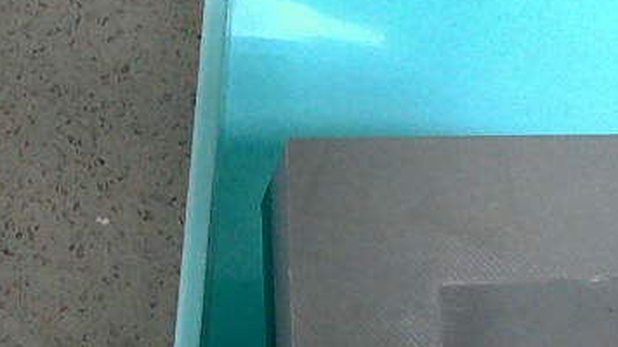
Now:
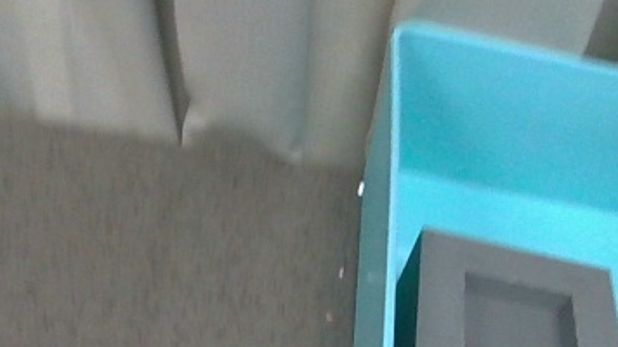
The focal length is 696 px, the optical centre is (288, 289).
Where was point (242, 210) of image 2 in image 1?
[0, 33]
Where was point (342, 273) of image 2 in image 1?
hidden
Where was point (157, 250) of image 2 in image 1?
out of view
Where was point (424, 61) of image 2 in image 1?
out of view
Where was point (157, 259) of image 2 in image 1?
out of view
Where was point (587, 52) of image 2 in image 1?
out of view
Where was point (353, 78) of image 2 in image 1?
out of view
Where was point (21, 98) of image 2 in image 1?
out of view
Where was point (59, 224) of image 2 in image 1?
out of view
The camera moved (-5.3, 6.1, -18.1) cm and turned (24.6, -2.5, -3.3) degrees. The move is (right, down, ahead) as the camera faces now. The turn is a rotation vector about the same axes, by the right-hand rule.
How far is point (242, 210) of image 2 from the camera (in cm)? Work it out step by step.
Same point in image 1: (0, 33)
Lens distortion: small
Without the rotation = (0, 33) rotated by (-24.6, 2.5, 3.3) degrees = (58, 330)
Shift in x = 58 - 242 = -184 px
Pixels from centre = 58 - 288 = -230 px
Depth = (focal length * move right - pixels from centre * move ahead) / shift = (696 * (-5.3) - (-230) * (-18.1)) / (-184) = (-3688.8 - 4163) / (-184) = -7851.8 / (-184) = 42.7 cm
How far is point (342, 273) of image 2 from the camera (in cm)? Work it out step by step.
Same point in image 1: hidden, so can't triangulate
Depth by eye ~ 40.5 cm
